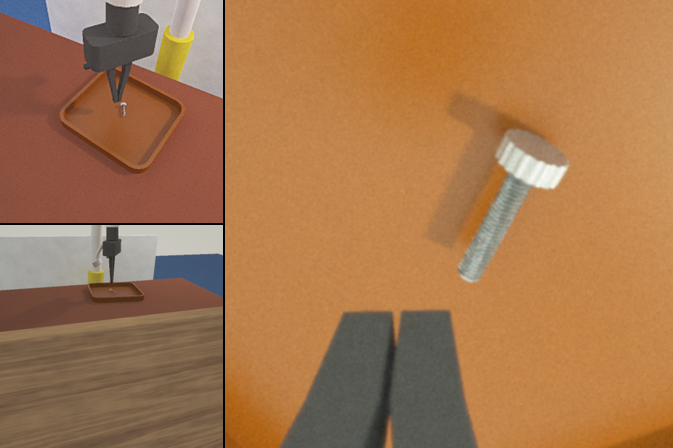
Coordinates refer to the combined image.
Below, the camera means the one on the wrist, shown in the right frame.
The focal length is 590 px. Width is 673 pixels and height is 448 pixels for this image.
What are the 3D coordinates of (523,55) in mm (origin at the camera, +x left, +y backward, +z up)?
(-15, -117, 33)

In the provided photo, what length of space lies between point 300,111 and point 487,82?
0.039 meters

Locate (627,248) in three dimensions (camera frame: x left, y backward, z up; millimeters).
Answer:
(-43, -141, -6)

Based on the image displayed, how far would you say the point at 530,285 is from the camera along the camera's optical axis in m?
0.147

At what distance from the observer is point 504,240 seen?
0.140 metres

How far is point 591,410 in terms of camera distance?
0.170 metres

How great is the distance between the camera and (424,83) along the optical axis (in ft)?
0.394

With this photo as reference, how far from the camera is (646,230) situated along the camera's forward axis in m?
0.138

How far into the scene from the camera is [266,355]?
6.27 inches

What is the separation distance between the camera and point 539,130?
12.5cm

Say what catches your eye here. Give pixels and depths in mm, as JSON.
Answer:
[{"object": "tray", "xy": [369, 171], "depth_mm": 130}, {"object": "bolt", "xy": [525, 166], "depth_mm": 114}]

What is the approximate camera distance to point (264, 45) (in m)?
0.116
